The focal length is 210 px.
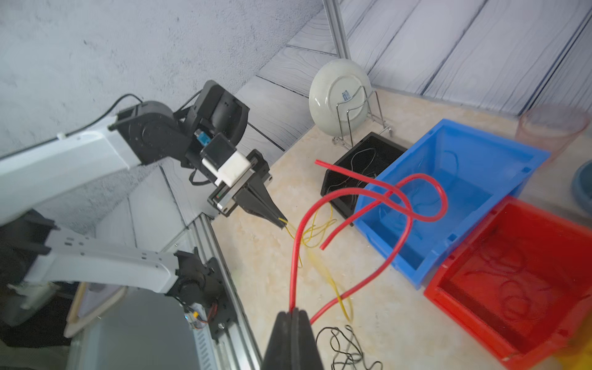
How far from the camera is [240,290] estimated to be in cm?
51.6

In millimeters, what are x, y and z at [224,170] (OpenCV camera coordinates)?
(-73, -26, 226)

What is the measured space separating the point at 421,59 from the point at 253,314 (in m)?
0.713

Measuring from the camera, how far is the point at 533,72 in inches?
15.08

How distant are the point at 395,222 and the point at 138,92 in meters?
0.649

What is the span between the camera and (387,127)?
1.788ft

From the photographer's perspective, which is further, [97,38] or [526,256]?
[97,38]

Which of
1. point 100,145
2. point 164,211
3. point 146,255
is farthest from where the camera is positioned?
point 164,211

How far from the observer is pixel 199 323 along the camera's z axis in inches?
19.89

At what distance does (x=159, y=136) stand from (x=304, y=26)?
56.9 cm

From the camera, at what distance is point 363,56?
0.668 m

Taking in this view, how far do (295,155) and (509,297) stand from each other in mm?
554

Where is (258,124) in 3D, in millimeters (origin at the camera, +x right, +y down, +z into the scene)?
(-110, -224, 688)

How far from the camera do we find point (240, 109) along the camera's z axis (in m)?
0.311

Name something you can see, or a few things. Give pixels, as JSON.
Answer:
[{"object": "curling red cable", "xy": [405, 233]}]

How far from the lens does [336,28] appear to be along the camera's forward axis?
641mm

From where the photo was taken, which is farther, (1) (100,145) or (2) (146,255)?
(2) (146,255)

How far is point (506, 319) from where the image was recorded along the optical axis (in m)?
0.290
